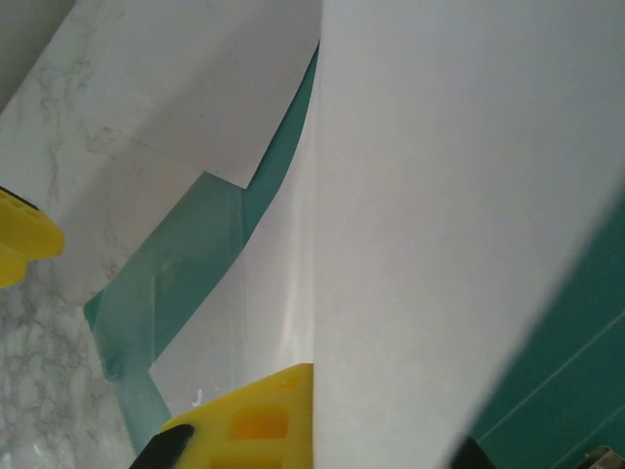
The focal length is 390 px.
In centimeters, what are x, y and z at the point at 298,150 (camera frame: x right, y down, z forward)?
(-0.9, -5.4, 24.0)

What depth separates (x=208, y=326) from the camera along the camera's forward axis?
0.783ft

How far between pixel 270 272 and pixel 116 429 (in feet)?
0.509

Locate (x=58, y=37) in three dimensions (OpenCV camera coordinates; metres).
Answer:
(-0.338, -0.266, 0.506)

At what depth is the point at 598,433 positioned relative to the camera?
12.4 cm

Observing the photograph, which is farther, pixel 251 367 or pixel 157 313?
pixel 157 313

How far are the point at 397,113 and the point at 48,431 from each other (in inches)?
13.25

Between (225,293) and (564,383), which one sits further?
(225,293)

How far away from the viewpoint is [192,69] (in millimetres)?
325

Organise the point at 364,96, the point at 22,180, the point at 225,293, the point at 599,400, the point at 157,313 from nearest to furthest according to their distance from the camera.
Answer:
the point at 599,400
the point at 364,96
the point at 225,293
the point at 157,313
the point at 22,180

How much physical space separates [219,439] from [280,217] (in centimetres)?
17.8

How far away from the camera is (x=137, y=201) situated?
1.030 feet

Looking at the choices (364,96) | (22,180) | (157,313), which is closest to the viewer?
(364,96)

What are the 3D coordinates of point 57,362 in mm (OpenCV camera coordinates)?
(-207, 101, 309)

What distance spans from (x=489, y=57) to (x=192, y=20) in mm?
282

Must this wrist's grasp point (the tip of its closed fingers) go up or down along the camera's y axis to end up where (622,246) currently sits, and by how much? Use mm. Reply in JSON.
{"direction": "up", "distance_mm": 33}

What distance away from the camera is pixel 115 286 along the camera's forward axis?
293 mm

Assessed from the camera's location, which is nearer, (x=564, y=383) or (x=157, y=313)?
(x=564, y=383)

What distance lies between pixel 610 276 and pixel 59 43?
63.1cm

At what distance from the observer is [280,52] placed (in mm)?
275

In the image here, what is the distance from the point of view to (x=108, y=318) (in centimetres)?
28.4

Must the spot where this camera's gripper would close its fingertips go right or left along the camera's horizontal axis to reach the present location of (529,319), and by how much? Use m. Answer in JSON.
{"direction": "right", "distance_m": 0.077}

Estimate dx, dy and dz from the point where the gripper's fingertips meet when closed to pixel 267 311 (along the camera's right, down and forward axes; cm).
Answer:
(-2.6, 0.6, 12.7)

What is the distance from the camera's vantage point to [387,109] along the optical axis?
19.2 centimetres

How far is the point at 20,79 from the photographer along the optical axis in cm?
55.0

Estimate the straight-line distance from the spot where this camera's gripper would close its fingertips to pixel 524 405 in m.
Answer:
0.088

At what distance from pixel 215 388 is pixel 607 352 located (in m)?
0.189
